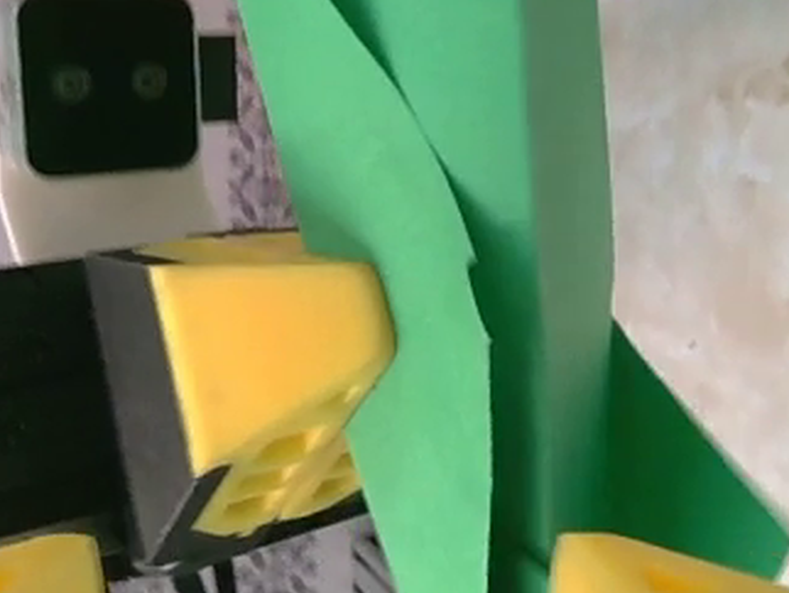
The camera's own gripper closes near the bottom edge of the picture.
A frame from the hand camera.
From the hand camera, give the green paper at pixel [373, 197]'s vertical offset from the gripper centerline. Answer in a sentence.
The gripper's vertical error to the green paper at pixel [373, 197], expressed in its own frame, is 12mm up.
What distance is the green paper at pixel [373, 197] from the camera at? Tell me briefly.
The green paper at pixel [373, 197] sits 143mm from the camera.
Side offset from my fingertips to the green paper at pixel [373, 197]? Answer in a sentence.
The horizontal offset in the image from the tool tip to the green paper at pixel [373, 197] is 7mm right.
